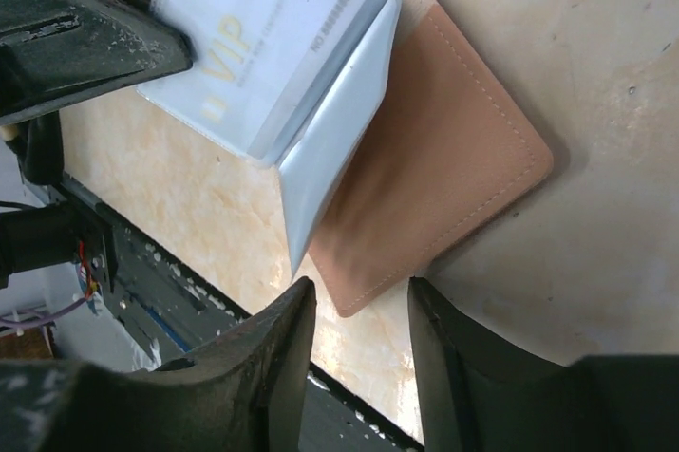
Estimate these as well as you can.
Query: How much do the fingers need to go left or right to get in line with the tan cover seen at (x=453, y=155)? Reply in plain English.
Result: That's 2.9 centimeters right.
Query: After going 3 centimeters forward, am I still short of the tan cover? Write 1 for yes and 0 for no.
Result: 0
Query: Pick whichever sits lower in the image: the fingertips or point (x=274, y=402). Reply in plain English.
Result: In the image, point (x=274, y=402) appears lower than the fingertips.
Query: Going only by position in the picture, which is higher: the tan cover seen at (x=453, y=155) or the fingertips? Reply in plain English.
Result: The tan cover seen at (x=453, y=155) is higher in the picture.
